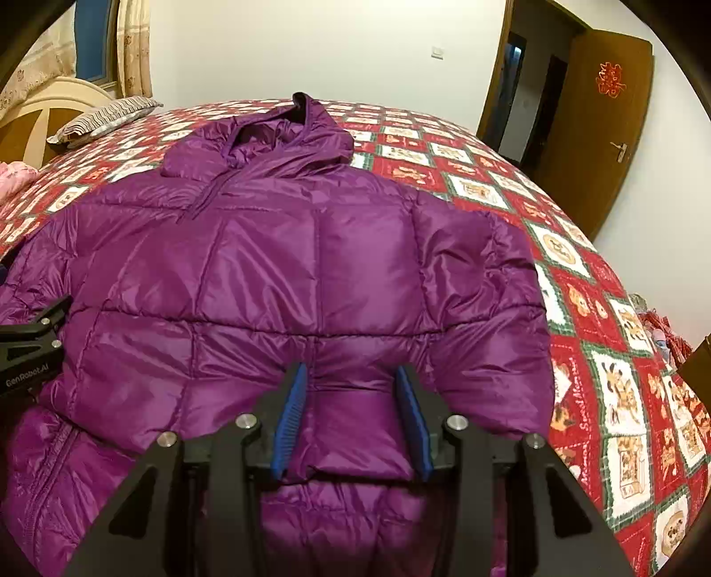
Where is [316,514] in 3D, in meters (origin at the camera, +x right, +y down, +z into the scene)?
(-0.010, 0.068, 0.068)

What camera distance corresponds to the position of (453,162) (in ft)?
1.30

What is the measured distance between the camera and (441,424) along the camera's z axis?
0.234 ft

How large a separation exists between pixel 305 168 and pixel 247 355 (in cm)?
18.9

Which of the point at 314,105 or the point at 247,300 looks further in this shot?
the point at 314,105

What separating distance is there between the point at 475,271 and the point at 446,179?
0.825 feet

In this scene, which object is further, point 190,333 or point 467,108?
point 467,108

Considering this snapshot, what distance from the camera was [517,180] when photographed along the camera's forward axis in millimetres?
413

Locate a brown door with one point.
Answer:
[608, 132]

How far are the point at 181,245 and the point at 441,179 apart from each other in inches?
12.53

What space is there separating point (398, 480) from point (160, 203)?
0.784 ft

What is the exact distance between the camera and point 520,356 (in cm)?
9.9

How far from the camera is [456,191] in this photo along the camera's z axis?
0.30 meters

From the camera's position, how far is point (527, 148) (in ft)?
9.28

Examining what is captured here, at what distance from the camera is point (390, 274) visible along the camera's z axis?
0.425 feet

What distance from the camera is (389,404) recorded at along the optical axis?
0.09 meters

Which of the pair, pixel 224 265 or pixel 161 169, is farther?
pixel 161 169

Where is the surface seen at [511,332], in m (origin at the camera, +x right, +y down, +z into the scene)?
(0.074, 0.013, 0.106)
